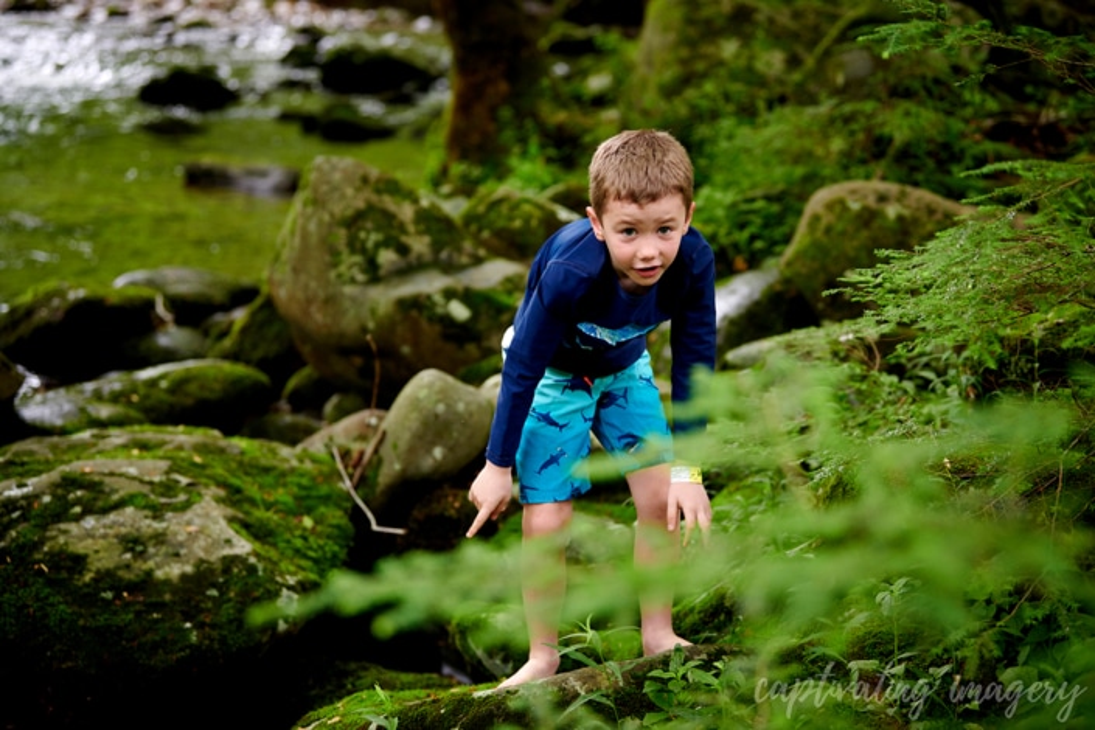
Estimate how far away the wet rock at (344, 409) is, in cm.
604.3
